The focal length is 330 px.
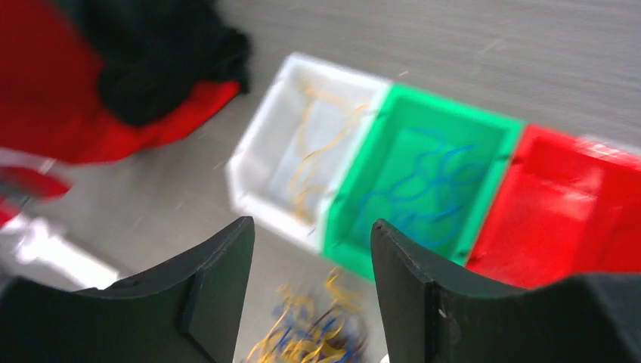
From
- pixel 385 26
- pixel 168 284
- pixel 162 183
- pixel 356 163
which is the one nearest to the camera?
pixel 168 284

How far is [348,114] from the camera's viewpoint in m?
0.403

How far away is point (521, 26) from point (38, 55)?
1.834 feet

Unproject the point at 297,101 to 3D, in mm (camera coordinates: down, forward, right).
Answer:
(-101, 393, -23)

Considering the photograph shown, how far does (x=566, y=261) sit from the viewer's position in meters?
0.302

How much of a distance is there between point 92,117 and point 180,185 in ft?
0.492

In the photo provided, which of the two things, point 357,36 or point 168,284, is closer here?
point 168,284

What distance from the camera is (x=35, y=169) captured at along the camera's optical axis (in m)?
0.342

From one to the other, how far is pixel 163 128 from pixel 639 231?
531 mm

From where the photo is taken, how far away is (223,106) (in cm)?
46.4

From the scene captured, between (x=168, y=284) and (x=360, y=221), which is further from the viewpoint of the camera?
(x=360, y=221)

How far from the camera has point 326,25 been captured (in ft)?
1.486

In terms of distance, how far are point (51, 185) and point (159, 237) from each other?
0.440 feet

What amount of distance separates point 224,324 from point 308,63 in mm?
302

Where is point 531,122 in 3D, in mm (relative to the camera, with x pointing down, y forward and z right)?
(-67, 344, 228)

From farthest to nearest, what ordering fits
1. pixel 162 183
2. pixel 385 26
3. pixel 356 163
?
pixel 162 183, pixel 385 26, pixel 356 163

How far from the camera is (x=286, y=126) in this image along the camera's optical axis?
1.292 ft

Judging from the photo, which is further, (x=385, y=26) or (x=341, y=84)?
(x=385, y=26)

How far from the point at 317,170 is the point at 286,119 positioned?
0.071m

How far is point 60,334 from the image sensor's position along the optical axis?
4.2 centimetres

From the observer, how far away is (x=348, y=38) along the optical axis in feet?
1.432

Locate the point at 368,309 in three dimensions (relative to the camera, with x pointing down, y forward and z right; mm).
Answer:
(130, 341, 54)

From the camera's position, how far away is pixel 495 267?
31.7 cm
